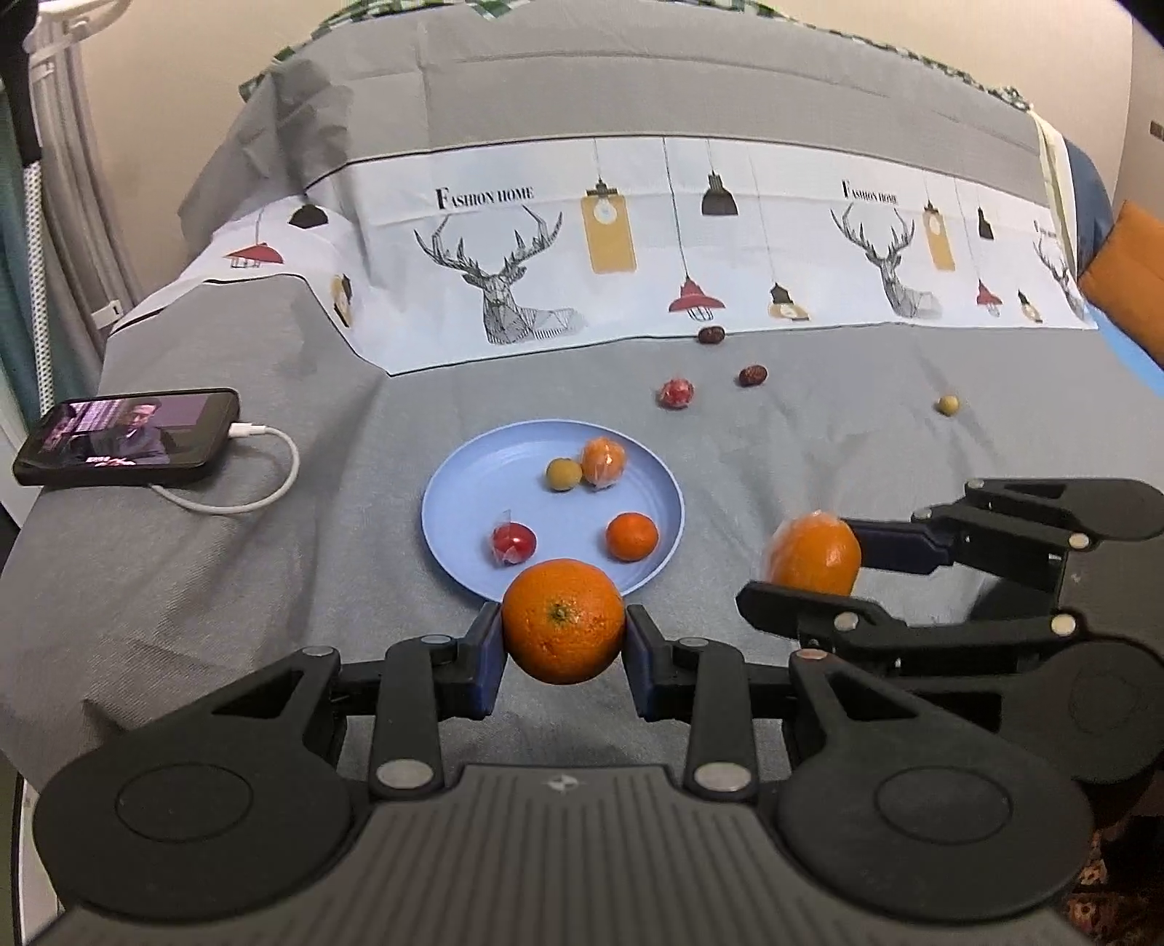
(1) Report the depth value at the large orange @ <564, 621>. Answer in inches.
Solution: 5.2
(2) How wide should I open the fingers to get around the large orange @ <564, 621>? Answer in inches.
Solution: 1.2
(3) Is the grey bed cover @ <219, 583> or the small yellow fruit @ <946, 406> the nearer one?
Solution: grey bed cover
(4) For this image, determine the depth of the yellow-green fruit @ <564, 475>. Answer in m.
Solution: 0.435
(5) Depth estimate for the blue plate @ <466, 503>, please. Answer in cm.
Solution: 42.6
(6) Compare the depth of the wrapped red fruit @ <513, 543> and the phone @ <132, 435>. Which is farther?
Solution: wrapped red fruit
